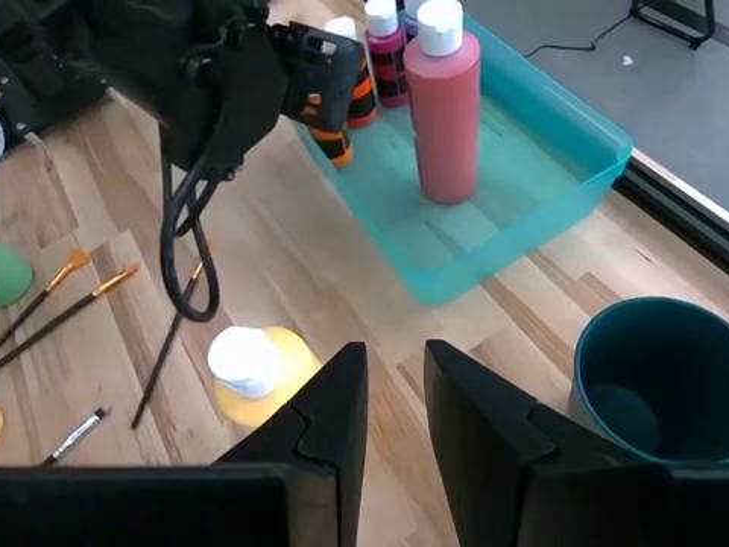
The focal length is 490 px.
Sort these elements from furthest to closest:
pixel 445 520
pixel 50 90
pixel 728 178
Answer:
pixel 728 178 → pixel 50 90 → pixel 445 520

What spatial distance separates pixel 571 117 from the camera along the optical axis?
1.253 feet

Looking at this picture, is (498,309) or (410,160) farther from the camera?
(410,160)

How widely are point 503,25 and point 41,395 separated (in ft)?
6.041

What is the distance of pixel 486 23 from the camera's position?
5.827 feet

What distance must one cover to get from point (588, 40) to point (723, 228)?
1567 millimetres

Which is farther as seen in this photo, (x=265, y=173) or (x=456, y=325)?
(x=265, y=173)

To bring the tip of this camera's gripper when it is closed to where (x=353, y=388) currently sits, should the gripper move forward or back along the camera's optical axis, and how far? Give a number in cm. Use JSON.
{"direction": "back", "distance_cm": 3.0}

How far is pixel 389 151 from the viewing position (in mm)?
466

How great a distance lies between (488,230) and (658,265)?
126 millimetres

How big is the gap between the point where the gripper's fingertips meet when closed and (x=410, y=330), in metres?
0.269

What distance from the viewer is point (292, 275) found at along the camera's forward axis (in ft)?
1.371

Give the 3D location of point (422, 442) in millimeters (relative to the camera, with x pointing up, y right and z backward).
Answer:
(-115, 40, -335)

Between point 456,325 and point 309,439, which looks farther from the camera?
point 456,325

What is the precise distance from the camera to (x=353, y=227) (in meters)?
0.432

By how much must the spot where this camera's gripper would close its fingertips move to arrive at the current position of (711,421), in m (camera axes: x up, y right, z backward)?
(-0.057, 0.168, -0.143)

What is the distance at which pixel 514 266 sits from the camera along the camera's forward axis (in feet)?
1.264

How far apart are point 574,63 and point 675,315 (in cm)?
161.7

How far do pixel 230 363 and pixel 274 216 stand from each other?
0.264 meters

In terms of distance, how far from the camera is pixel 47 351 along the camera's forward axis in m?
0.425

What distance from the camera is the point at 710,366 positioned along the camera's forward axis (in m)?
0.252

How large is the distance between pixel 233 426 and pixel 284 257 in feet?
0.479

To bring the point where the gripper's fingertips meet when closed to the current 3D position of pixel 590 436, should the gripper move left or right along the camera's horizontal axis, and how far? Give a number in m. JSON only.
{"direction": "right", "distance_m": 0.021}

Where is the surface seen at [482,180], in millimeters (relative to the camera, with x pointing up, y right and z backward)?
(81, 102, -429)

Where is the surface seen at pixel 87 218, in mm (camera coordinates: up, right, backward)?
(57, -284, -496)

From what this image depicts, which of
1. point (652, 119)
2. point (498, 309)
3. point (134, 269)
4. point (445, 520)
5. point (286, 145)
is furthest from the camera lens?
point (652, 119)

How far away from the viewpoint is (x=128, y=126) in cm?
55.6
